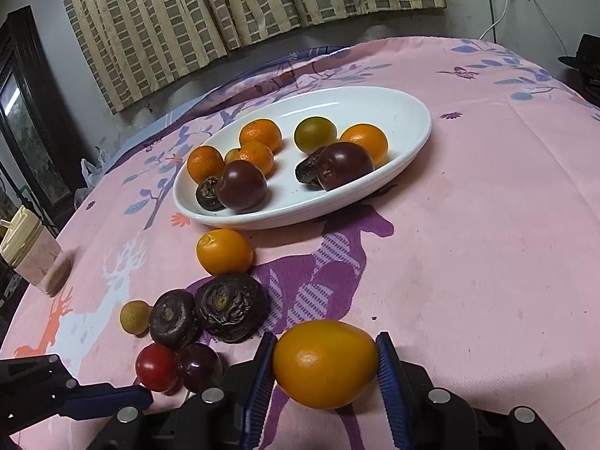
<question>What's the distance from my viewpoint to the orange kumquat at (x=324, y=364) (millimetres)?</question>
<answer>Around 97 millimetres.</answer>
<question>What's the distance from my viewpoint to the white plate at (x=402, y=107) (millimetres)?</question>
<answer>Around 270 millimetres.</answer>
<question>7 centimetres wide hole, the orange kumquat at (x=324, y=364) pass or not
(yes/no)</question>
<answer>yes</answer>
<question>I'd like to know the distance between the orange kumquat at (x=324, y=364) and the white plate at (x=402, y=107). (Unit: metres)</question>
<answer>It's about 0.275 metres.</answer>
